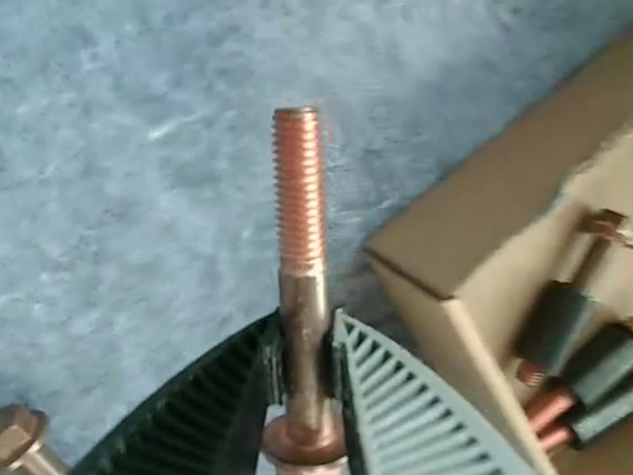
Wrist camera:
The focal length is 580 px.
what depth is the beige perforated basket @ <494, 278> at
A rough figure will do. No beige perforated basket in view, so I can't say.
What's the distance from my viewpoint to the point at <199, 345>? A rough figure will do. Its depth is about 18cm.
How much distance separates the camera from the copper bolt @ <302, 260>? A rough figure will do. Approximately 12cm.
